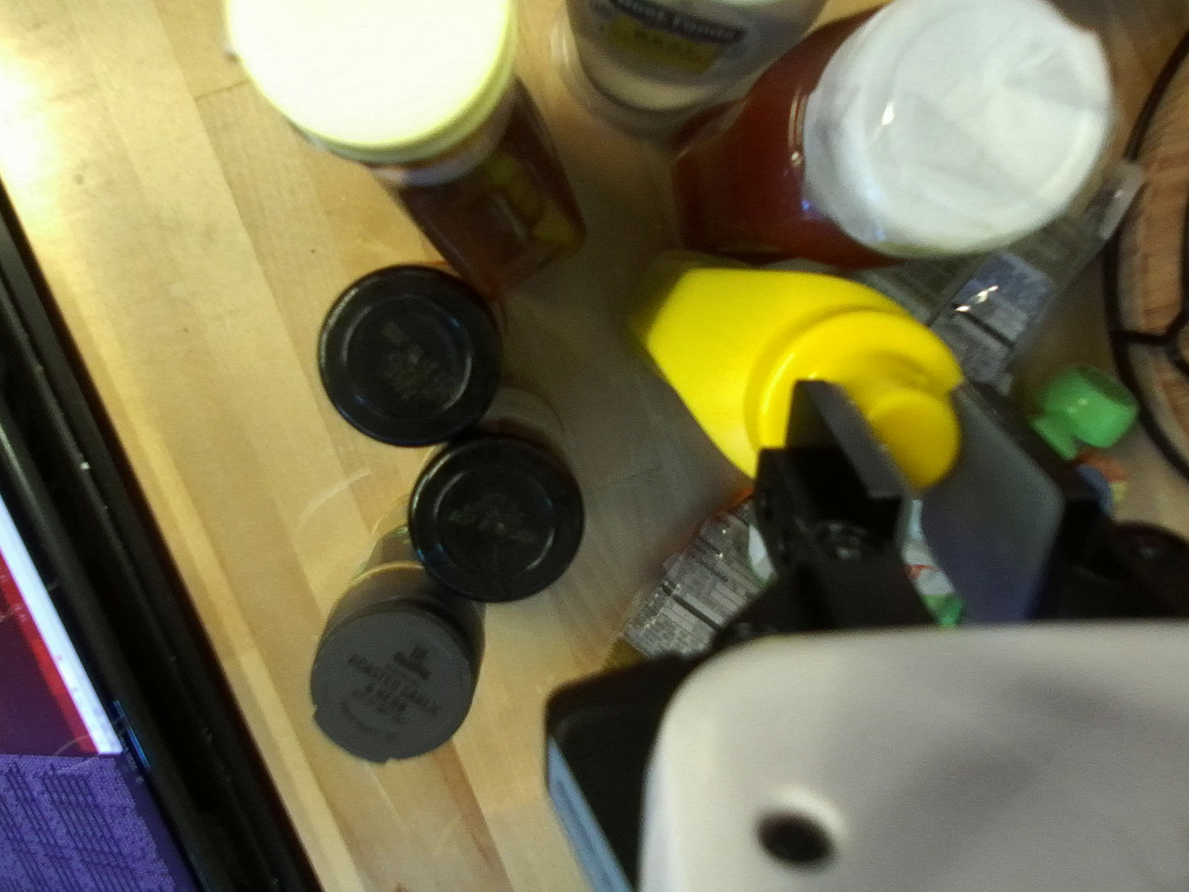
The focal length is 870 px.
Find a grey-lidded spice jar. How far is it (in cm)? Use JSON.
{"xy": [397, 661], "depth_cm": 21.7}
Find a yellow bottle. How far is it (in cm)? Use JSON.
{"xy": [744, 329], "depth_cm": 18.5}
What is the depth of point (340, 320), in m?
0.21
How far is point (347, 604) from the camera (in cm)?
22.8
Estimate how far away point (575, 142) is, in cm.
30.3
